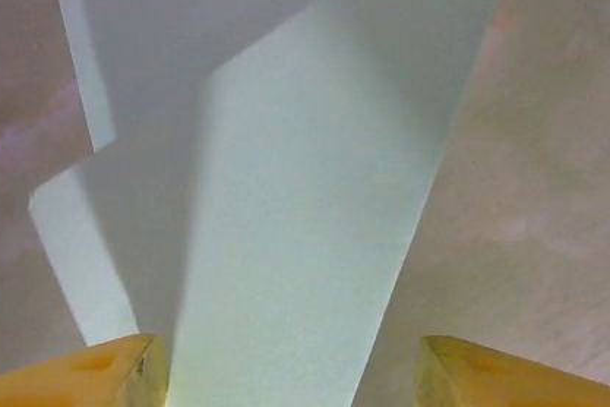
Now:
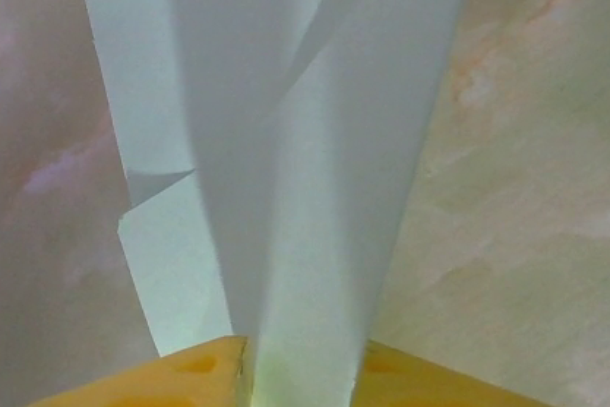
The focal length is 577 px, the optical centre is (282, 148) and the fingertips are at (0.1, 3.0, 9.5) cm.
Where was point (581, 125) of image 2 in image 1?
[500, 141]
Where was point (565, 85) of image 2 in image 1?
[489, 105]
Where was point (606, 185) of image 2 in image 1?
[516, 196]
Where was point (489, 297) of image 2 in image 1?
[409, 292]
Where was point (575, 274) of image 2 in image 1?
[484, 274]
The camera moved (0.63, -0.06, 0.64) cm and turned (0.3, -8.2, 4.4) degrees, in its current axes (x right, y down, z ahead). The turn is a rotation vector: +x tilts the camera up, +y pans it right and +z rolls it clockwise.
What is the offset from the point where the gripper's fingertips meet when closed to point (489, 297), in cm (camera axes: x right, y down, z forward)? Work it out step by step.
Same point in image 1: (409, 292)
Lens distortion: small
Corrected for the turn = (409, 292) rotated by (-0.3, 8.2, -4.4) degrees = (511, 288)
Disparity in x = 511 - 489 = 22 px
Pixels from centre = 511 - 282 = 229 px
Depth = (focal length * move right - pixels from centre * move ahead) / disparity = (577 * 0.63 - 229 * 0.64) / 22 = (363.51 - 146.56) / 22 = 216.95 / 22 = 9.9 cm
Right of the camera = (x - centre x) * depth / focal length = (489 - 282) * 9.9 / 577 = 3.6 cm
Down from the camera = (y - centre y) * depth / focal length = (297 - 148) * 9.9 / 577 = 2.6 cm
From the fingertips = (right, down, depth) - fingertips = (3.6, 2.6, 9.9) - (0.1, 3.0, 9.5) = (3.5, -0.4, 0.4) cm
Between the fingers? maybe
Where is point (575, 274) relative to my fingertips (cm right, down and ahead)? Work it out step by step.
Same point in image 1: (484, 274)
Lens distortion: small, but the point shifts too little to triangulate reliably
Depth by eye: about 10.1 cm
Right of the camera = (x - centre x) * depth / focal length = (575 - 282) * 10.1 / 577 = 5.1 cm
Down from the camera = (y - centre y) * depth / focal length = (274 - 148) * 10.1 / 577 = 2.2 cm
From the fingertips = (right, down, depth) - fingertips = (5.1, 2.2, 10.1) - (0.1, 3.0, 9.5) = (5.0, -0.8, 0.6) cm
Between the fingers? no
